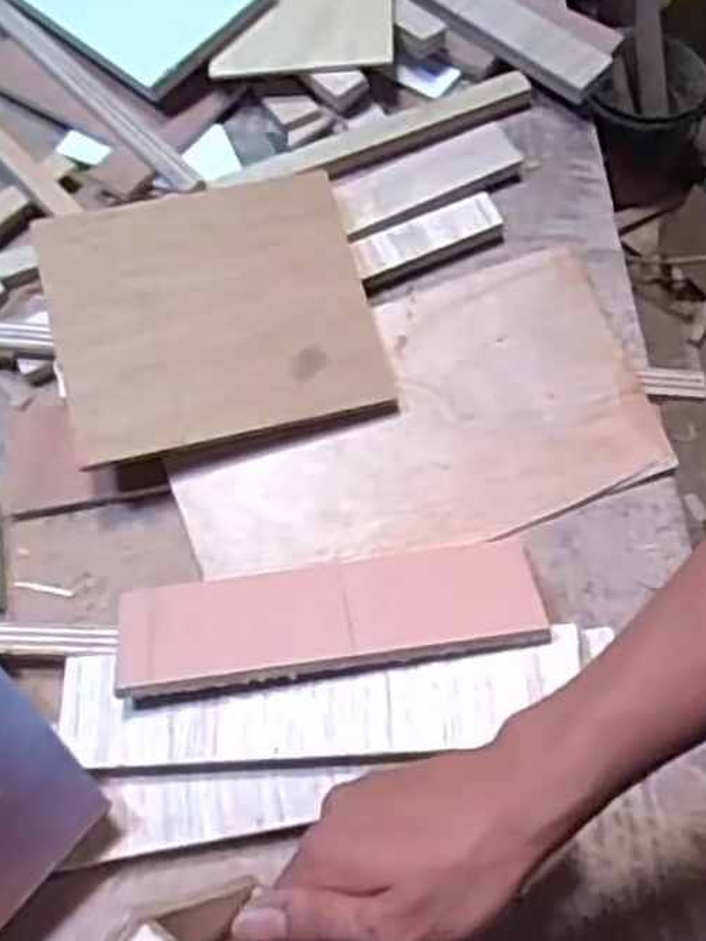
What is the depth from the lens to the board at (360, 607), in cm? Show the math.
Edge pixels: (114, 654), (540, 593)
Real size parallel to the image plane ≈ 24.2 cm
Size in pixels = √((540 - 114)² + (654 - 593)²) = 430 px
Focal length ≈ 1030 px
Distance = focal length · real size / size in pixels = 1030 · 24.2 / 430 = 58.0 cm
